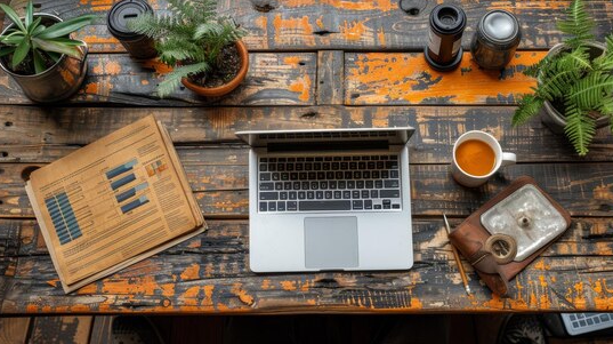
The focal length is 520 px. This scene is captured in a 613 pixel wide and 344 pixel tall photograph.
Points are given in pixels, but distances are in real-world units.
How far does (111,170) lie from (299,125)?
0.52 m

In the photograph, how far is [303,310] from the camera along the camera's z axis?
128 centimetres

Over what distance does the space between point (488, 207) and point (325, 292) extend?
46 centimetres

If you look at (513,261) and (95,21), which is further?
(95,21)

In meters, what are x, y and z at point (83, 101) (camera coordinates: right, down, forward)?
(-0.62, -0.20, 1.46)

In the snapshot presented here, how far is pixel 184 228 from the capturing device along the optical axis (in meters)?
1.35

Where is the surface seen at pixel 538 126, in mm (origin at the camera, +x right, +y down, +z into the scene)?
(620, -122, 1360)

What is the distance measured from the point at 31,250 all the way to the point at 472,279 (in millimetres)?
1124

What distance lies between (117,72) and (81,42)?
146 millimetres

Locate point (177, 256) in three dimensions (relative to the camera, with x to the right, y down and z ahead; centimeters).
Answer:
(-33, 22, 134)

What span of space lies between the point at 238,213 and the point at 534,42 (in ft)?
3.11

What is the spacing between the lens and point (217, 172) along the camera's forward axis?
4.54 feet

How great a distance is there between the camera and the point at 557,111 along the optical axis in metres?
1.27

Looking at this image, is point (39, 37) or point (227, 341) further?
point (227, 341)

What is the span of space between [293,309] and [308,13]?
826 millimetres

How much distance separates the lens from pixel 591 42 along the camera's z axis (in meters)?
1.23

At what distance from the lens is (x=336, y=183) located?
134 centimetres

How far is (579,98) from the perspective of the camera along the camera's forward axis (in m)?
1.16

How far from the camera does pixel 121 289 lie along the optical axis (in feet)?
4.32

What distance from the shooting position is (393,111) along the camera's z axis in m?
1.40

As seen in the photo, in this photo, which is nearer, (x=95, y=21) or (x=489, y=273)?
(x=489, y=273)
